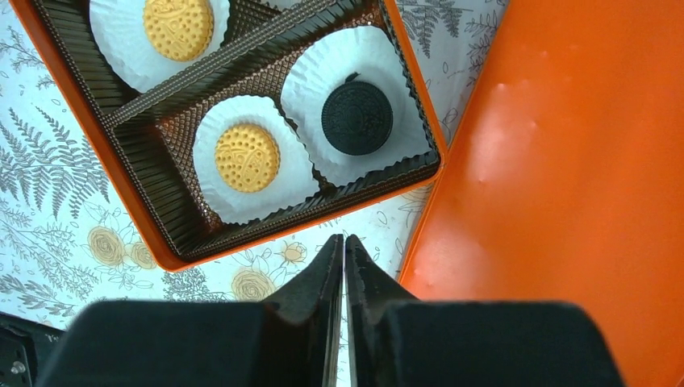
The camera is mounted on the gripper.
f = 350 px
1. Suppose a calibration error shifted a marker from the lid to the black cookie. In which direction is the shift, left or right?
Left
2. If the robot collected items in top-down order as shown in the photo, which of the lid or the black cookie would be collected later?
The lid
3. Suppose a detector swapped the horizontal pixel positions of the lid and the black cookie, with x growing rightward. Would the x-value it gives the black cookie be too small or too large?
Too large
